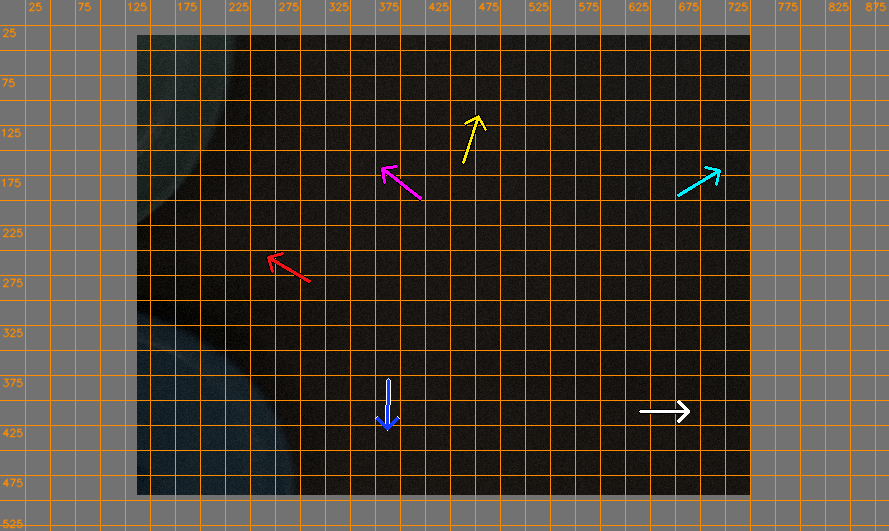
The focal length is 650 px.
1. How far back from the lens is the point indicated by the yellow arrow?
about 11.8 inches
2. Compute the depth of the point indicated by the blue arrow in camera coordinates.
about 13.5 inches
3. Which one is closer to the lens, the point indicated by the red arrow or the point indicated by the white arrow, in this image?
the point indicated by the red arrow
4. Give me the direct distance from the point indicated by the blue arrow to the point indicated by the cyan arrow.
about 8.2 inches
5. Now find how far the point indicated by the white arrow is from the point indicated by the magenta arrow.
about 8.4 inches
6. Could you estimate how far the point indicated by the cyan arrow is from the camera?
about 12.8 inches
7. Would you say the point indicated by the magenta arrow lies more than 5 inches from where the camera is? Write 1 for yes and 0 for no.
1
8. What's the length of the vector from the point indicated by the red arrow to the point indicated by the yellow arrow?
about 4.6 inches
